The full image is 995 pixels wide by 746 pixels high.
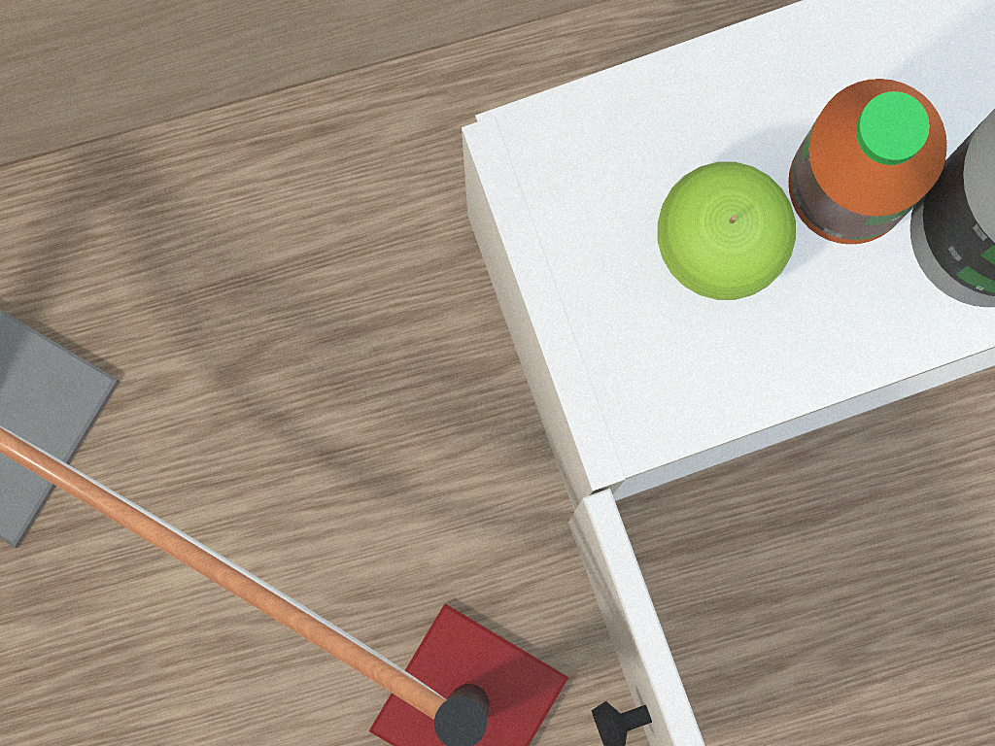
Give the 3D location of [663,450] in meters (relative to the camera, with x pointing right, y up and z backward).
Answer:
(0.080, -0.037, -1.286)

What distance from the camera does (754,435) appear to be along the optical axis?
1.542 metres

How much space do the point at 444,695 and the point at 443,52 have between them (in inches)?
14.90

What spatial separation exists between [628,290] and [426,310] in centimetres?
29.2

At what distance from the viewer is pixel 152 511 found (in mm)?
1555

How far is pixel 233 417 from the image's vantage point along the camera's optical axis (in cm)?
156.0

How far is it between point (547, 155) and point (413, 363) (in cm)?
29.1

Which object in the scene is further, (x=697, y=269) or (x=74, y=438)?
(x=74, y=438)

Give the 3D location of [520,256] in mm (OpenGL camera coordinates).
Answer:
(11, 56, -1295)

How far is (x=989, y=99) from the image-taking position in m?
1.303

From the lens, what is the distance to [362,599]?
5.083 feet

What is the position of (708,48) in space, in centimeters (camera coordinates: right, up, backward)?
(10.3, 15.9, -130.6)

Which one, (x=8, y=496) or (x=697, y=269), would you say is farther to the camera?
(x=8, y=496)

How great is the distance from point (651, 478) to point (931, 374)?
0.173 m

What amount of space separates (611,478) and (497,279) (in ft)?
0.775

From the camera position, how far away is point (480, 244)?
153.9 cm

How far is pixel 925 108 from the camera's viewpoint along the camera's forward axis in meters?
1.189

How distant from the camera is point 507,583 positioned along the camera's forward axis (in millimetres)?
1550

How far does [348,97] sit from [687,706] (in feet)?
1.570

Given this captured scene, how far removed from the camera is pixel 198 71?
2222 mm
